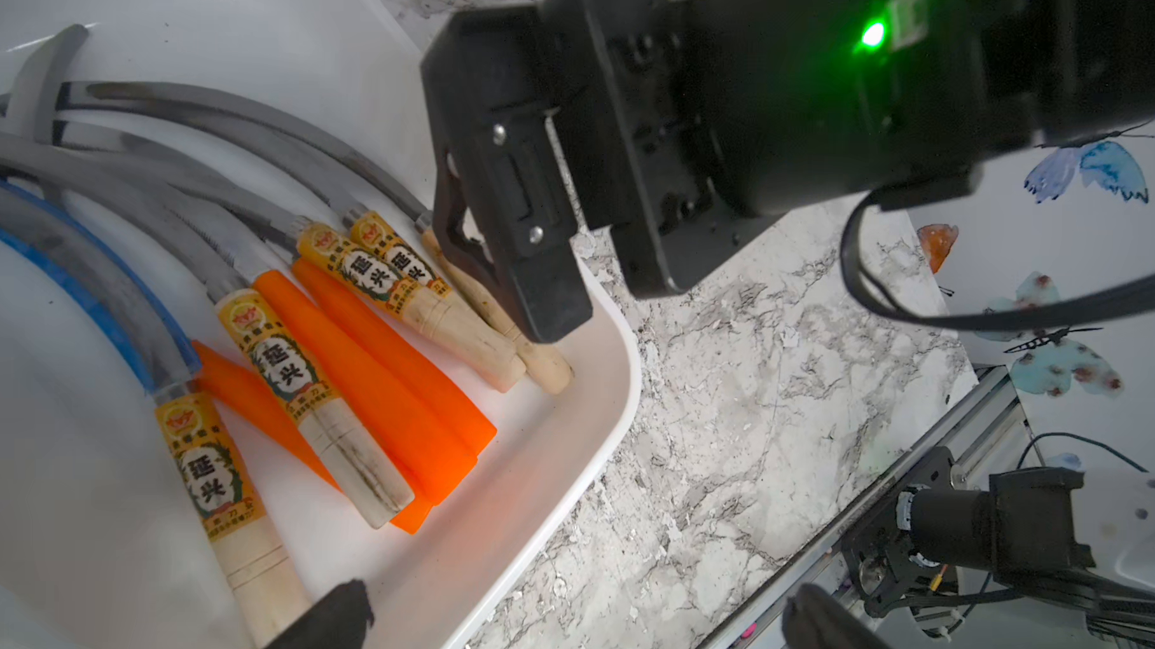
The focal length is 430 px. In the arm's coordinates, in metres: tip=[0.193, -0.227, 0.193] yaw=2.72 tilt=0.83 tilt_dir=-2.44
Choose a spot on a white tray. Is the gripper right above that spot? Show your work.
White tray: at (74, 515)
Spot straight below the gripper: (440, 526)
Offset right in the picture ≈ -0.161 m
Offset up in the picture ≈ 0.011 m
Picture right, in the arm's axes = (cos(yaw), sin(yaw)) = (cos(2.72), sin(2.72)) = (-0.912, 0.409)
Picture up, in the arm's axes = (-sin(yaw), cos(yaw)) = (-0.409, -0.912)
Move = offset right × picture right + offset up × picture up = -0.161 × (-0.912, 0.409) + 0.011 × (-0.409, -0.912) = (0.142, -0.076) m
New position = tip + move = (0.193, -0.227) + (0.142, -0.076) = (0.335, -0.303) m
Distance to move = √(0.142² + (-0.076)²) = 0.161 m
Lined up (within 0.02 m)? 0.161 ≥ 0.02, so no
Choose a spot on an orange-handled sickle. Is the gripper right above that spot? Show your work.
Orange-handled sickle: at (417, 440)
Spot straight below the gripper: (440, 526)
Offset right in the picture ≈ -0.018 m
Offset up in the picture ≈ 0.043 m
Picture right, in the arm's axes = (cos(yaw), sin(yaw)) = (cos(2.72), sin(2.72)) = (-0.912, 0.409)
Picture up, in the arm's axes = (-sin(yaw), cos(yaw)) = (-0.409, -0.912)
Move = offset right × picture right + offset up × picture up = -0.018 × (-0.912, 0.409) + 0.043 × (-0.409, -0.912) = (-0.001, -0.047) m
New position = tip + move = (0.193, -0.227) + (-0.001, -0.047) = (0.192, -0.274) m
Distance to move = √((-0.001)² + (-0.047)²) = 0.047 m
Lined up (within 0.02 m)? 0.047 ≥ 0.02, so no
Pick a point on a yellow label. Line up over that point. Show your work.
Yellow label: at (205, 454)
Spot straight below the gripper: (440, 526)
Offset right in the picture ≈ -0.110 m
Offset up in the picture ≈ 0.036 m
Picture right, in the arm's axes = (cos(yaw), sin(yaw)) = (cos(2.72), sin(2.72)) = (-0.912, 0.409)
Picture up, in the arm's axes = (-sin(yaw), cos(yaw)) = (-0.409, -0.912)
Move = offset right × picture right + offset up × picture up = -0.110 × (-0.912, 0.409) + 0.036 × (-0.409, -0.912) = (0.086, -0.078) m
New position = tip + move = (0.193, -0.227) + (0.086, -0.078) = (0.279, -0.305) m
Distance to move = √(0.086² + (-0.078)²) = 0.116 m
Lined up to begin with (within 0.02 m)? 0.116 ≥ 0.02, so no
